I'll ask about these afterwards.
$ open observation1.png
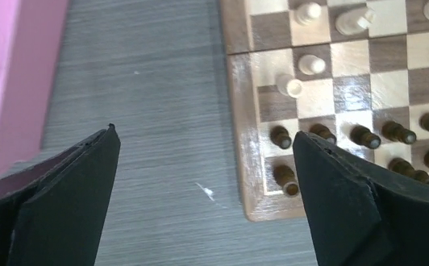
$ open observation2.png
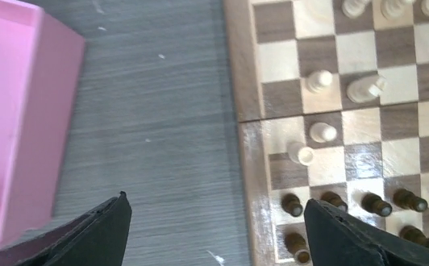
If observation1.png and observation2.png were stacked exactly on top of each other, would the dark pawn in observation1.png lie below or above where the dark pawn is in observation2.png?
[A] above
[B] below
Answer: [A] above
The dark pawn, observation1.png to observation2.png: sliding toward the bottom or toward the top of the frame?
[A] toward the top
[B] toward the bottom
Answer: [B] toward the bottom
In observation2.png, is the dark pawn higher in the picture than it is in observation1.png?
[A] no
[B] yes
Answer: [A] no
